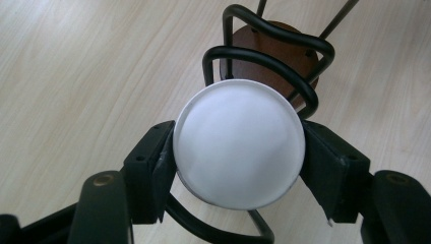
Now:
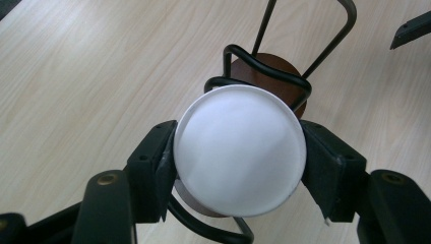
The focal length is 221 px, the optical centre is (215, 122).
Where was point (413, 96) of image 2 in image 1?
out of view
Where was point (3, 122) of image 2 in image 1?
out of view
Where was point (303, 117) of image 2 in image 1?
[316, 91]
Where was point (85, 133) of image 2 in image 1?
[77, 125]
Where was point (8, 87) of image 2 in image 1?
out of view
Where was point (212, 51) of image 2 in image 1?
[210, 23]
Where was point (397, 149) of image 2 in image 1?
[424, 120]
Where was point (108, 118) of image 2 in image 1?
[100, 106]
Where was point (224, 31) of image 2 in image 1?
out of view
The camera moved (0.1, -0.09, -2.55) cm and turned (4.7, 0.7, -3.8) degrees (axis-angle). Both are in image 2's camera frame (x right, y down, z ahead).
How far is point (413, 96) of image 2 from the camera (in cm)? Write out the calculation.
In image 1: out of view, so can't triangulate
Depth by eye: about 27.6 cm
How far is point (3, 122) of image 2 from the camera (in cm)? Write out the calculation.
In image 1: out of view, so can't triangulate
Depth by eye: about 26.5 cm
